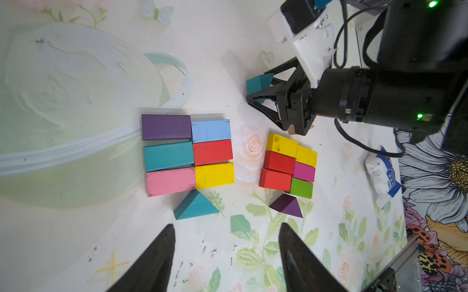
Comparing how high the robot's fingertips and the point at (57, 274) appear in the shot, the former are higher.
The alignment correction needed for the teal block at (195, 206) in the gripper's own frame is 4.2 centimeters left and 7.6 centimeters down.
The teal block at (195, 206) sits 12.5 centimeters from the gripper's fingertips.
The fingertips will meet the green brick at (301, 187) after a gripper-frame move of 13.9 centimeters right, 12.8 centimeters down and 18.2 centimeters forward.
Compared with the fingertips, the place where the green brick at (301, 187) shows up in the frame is higher.
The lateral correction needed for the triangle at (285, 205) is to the right.
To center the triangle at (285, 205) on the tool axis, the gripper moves 9.7 centimeters right and 13.2 centimeters down.
